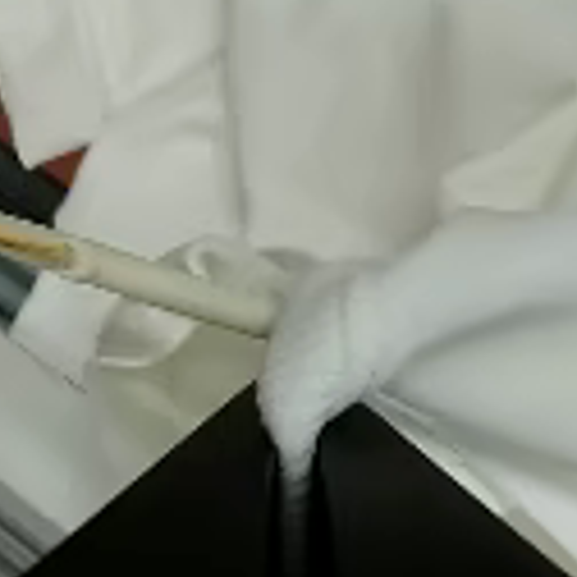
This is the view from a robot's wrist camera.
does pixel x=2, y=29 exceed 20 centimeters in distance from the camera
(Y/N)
Y
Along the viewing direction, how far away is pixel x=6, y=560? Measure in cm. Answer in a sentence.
Along the camera's viewing axis, pixel x=6, y=560 is 52.9 centimeters out.
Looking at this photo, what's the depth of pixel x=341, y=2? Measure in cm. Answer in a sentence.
From the viewpoint of this photo, pixel x=341, y=2 is 42.5 centimeters away.
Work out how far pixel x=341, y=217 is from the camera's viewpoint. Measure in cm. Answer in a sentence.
The distance from the camera to pixel x=341, y=217 is 43.1 centimeters.
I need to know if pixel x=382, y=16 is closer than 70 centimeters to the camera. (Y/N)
Y
